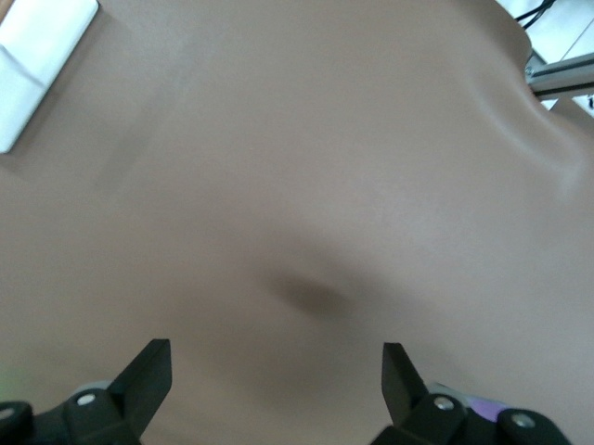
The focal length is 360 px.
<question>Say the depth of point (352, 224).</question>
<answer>56.3 cm</answer>
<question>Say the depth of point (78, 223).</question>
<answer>51.1 cm</answer>
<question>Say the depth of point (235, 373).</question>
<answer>59.3 cm</answer>
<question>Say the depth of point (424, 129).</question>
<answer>54.4 cm</answer>
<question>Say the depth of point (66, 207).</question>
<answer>50.4 cm</answer>
